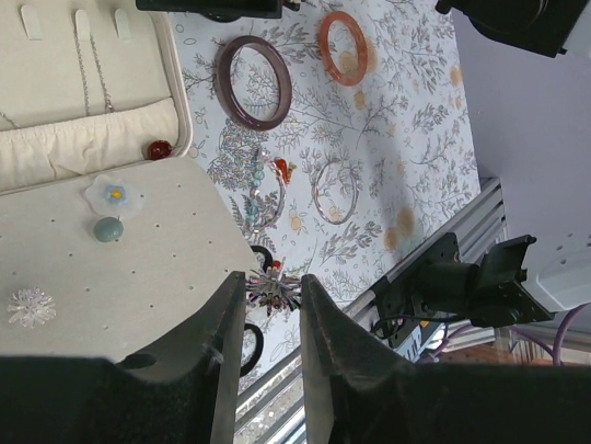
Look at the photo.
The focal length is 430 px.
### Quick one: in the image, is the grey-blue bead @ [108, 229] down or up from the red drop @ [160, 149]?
down

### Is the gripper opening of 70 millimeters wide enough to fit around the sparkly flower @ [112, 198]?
yes

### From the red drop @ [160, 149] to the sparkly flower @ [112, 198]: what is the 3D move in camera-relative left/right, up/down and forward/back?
left by 16 millimeters, down by 34 millimeters, back by 38 millimeters

